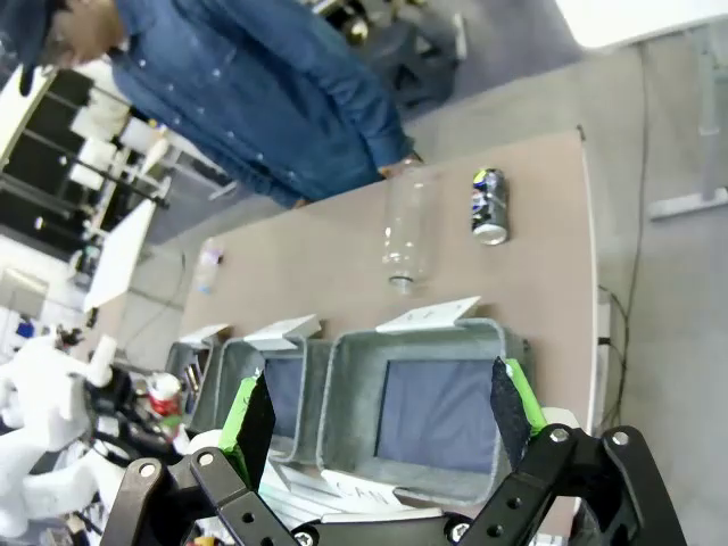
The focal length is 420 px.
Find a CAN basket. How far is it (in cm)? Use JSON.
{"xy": [444, 422], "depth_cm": 57.2}
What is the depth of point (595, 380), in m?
0.465
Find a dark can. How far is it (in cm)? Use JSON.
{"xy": [489, 205], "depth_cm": 60.3}
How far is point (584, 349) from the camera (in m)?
0.482
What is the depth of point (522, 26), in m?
1.882
